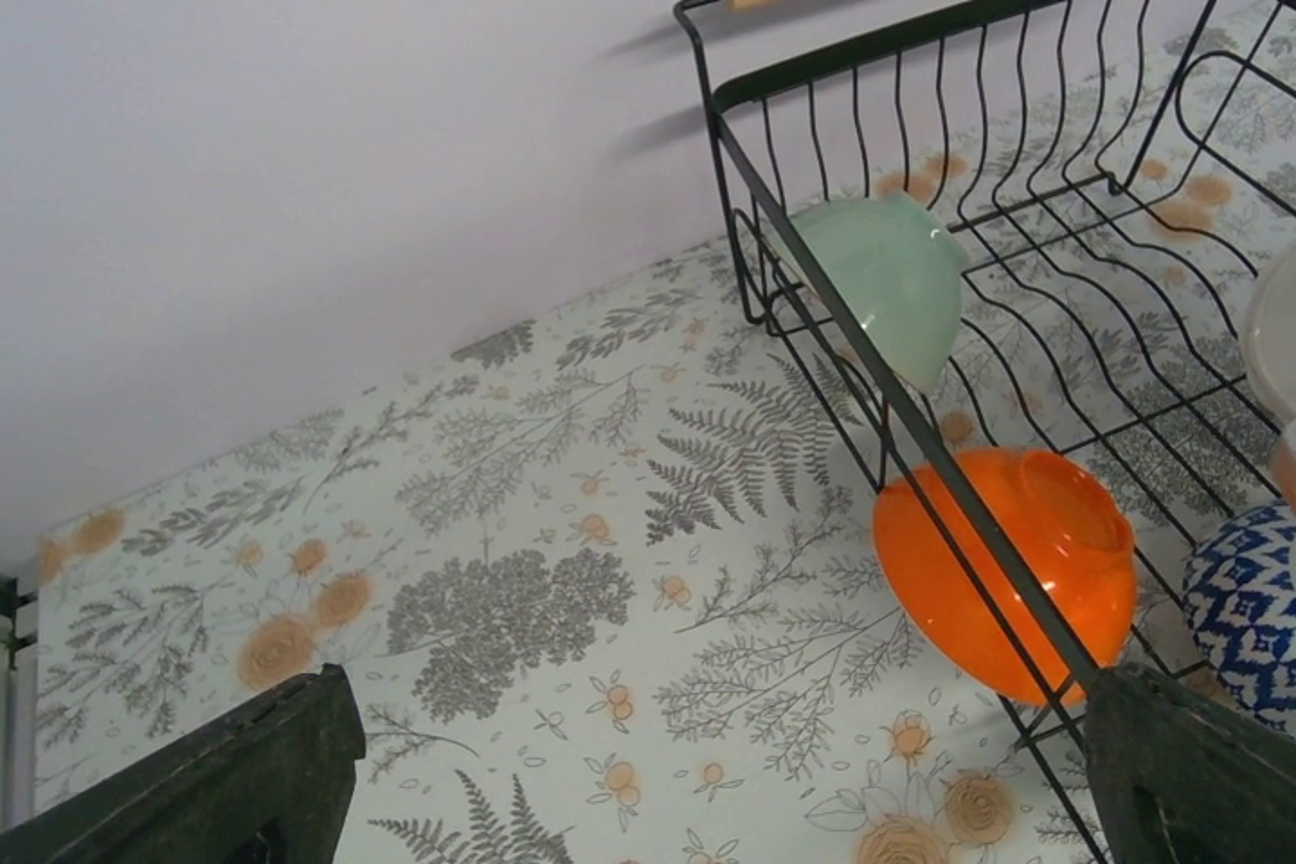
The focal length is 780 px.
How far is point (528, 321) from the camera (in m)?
0.53
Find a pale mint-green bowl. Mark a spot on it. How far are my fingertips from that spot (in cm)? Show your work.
Where the fingertips would meet: pixel (716, 711), depth ≈ 9.5 cm
Pale mint-green bowl: pixel (891, 260), depth ≈ 37.1 cm
Forward = object depth - fingertip depth = 37.1 - 9.5 = 27.6 cm
Right of the fingertips ≈ 8.9 cm
Down from the fingertips ≈ -11.5 cm
Total distance = √(forward² + right² + down²) = √(27.6² + 8.9² + (-11.5)²) = 31.2 cm
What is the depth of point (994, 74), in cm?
56.6
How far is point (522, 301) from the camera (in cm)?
51.3
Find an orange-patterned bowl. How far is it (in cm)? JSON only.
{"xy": [1050, 504], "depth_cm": 30.4}
